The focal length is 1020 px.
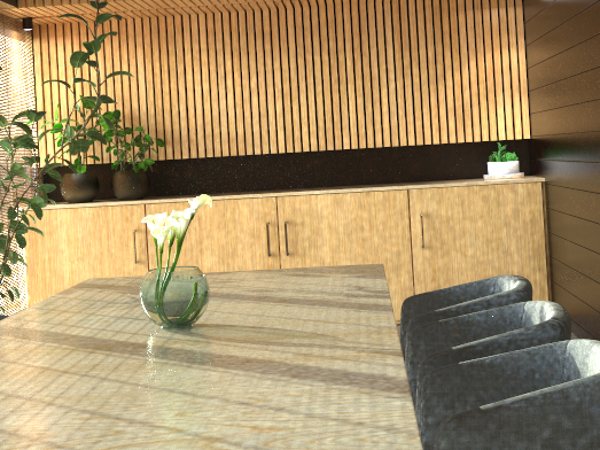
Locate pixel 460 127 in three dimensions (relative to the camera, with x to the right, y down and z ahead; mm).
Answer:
(1571, -949, 9909)

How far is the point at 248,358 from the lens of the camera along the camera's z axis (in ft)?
11.6

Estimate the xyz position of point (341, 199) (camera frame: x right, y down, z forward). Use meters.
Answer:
(0.38, -0.24, 9.43)

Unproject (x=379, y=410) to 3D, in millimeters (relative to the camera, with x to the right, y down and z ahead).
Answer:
(210, 490, 2754)

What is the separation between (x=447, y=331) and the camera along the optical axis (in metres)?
4.53

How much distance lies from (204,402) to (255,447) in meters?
0.51

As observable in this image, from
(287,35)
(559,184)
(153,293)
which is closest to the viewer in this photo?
(153,293)

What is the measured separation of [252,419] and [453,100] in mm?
7747

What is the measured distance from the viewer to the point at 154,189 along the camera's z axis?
33.9 ft

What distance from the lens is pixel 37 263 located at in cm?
963

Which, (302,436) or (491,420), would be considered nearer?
(302,436)

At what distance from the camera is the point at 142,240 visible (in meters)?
9.56

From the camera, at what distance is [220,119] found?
1004cm

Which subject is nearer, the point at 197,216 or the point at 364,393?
the point at 364,393

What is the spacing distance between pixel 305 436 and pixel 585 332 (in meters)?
5.92

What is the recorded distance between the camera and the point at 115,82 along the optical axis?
10.1m

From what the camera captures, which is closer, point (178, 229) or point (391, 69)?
point (178, 229)

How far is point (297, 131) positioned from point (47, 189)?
119 inches

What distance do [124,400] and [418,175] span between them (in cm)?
739

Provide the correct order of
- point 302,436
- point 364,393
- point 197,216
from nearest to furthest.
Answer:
point 302,436 < point 364,393 < point 197,216

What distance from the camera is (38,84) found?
33.2 feet

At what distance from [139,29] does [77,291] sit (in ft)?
16.0

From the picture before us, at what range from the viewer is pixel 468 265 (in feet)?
30.9
